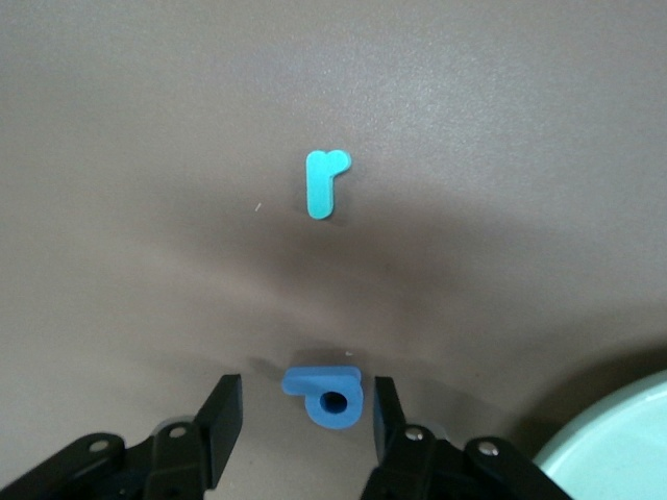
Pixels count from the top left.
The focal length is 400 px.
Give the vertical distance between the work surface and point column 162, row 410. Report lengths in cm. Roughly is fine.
0cm
